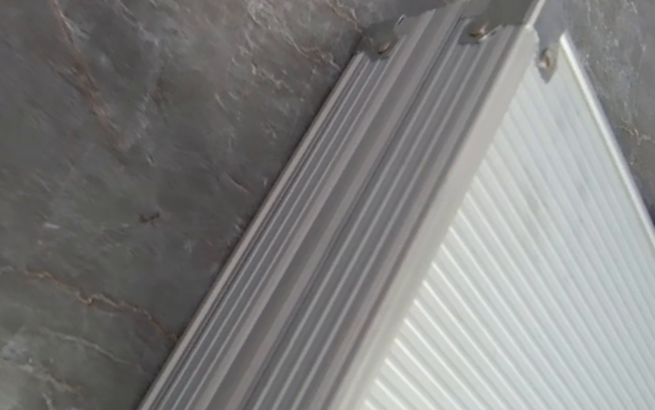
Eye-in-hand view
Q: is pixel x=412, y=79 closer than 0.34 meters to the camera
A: Yes
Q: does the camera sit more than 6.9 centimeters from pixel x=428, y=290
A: Yes
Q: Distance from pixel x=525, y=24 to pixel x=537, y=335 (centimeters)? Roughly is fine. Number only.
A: 9
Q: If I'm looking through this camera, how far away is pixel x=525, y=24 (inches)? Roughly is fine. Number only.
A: 7
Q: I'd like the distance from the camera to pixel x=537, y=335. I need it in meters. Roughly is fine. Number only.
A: 0.18
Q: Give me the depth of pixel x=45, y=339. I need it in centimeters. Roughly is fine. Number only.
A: 13
